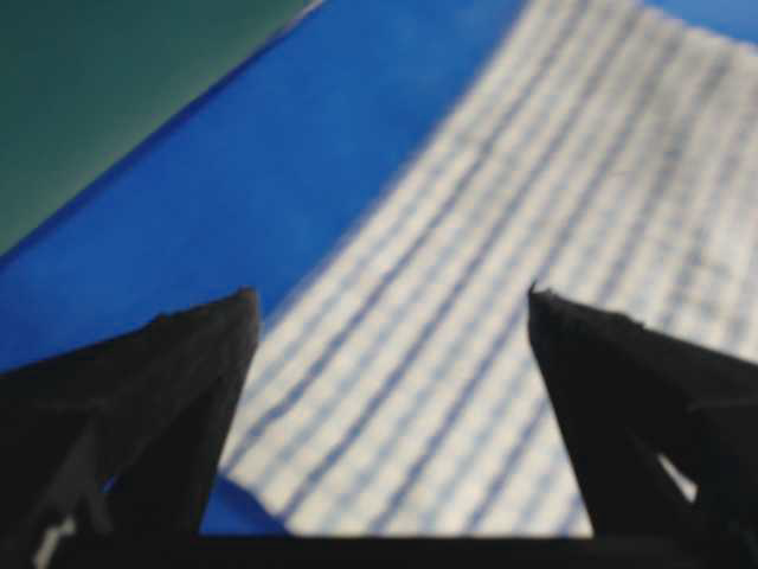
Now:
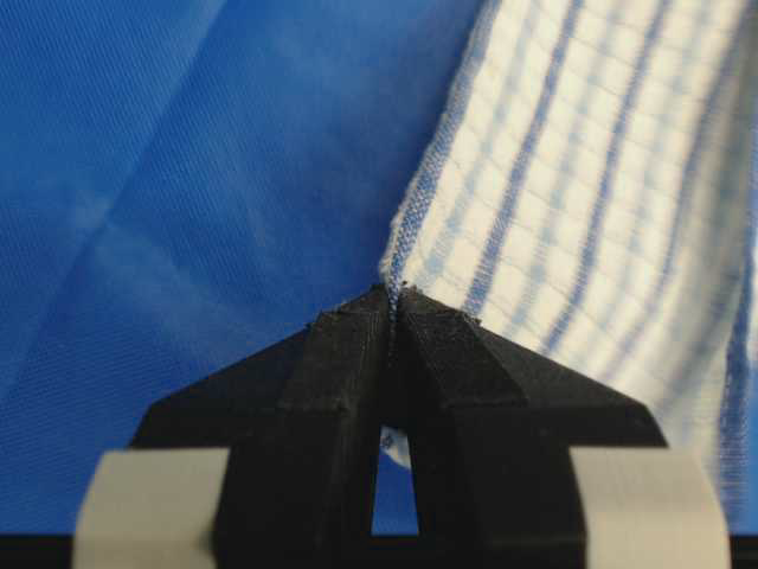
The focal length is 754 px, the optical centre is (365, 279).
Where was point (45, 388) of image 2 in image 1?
out of view
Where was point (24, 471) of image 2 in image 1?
out of view
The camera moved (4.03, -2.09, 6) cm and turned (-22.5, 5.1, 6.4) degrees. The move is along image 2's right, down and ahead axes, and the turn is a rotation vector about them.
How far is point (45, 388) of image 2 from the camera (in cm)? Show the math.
Same point in image 1: out of view, so can't triangulate
Estimated depth ~ 21.4 cm
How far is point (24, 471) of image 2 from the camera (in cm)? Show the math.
Same point in image 1: out of view, so can't triangulate
Estimated depth ~ 20.9 cm
